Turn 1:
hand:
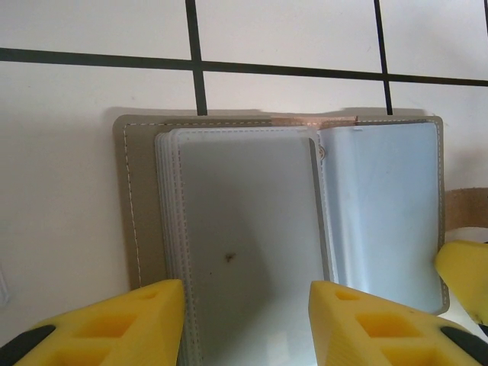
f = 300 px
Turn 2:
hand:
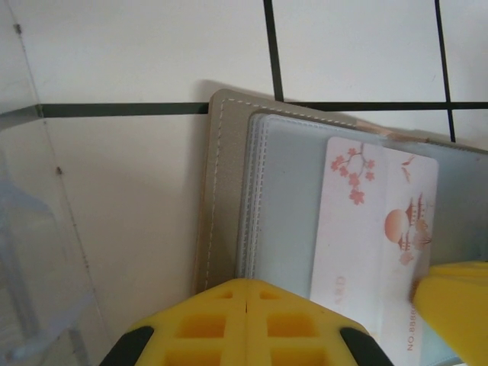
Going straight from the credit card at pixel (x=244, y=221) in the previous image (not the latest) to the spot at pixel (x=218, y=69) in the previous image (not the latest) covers 59 mm.
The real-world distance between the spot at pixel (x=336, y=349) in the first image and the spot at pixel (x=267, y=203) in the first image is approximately 52 mm.
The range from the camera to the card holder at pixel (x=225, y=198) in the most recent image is 95 mm.
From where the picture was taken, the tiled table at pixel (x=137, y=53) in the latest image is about 92 mm away.
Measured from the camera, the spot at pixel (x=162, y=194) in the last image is 94 mm away.
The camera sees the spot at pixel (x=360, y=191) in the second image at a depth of 107 mm.
